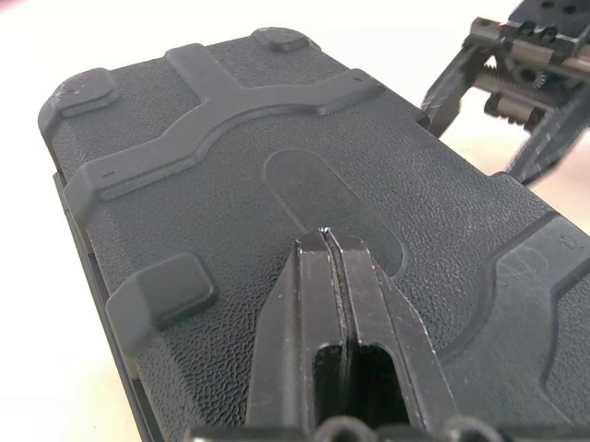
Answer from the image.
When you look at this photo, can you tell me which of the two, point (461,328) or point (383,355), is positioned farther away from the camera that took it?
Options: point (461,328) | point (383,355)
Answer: point (461,328)
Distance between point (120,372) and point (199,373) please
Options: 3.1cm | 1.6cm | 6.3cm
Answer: 3.1cm
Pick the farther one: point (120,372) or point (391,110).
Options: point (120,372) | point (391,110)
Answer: point (391,110)
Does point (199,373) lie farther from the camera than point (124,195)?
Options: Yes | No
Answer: No
